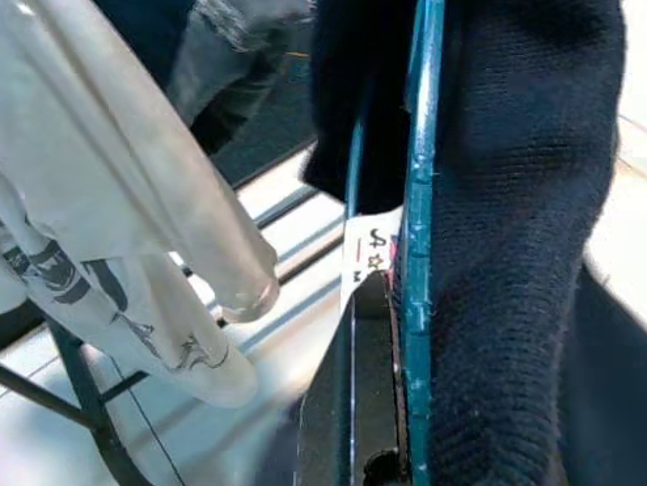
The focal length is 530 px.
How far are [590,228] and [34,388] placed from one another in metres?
0.764

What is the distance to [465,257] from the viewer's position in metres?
0.079

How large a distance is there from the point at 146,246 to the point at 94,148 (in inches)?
3.47

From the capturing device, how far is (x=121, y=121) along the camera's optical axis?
279 millimetres

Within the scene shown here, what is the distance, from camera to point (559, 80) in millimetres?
95

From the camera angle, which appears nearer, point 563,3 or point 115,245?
point 563,3

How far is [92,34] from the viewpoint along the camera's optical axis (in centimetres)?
25.3

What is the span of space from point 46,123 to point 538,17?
10.64 inches

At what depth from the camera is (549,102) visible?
0.093 m

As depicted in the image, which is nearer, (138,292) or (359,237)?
(359,237)

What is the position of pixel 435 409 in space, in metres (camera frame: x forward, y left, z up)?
(0.066, -0.014, -0.020)

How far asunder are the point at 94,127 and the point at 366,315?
24.7 cm

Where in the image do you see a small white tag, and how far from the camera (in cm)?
[367,257], 12.5 cm

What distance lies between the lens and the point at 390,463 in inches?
2.54

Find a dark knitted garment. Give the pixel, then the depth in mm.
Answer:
(531,168), 87 mm

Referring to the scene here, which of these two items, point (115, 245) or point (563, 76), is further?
point (115, 245)

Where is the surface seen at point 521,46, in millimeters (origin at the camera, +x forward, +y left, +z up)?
(99, -39, 38)

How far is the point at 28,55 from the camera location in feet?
0.854

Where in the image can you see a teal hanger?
(425,168)

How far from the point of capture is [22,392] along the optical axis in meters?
0.683
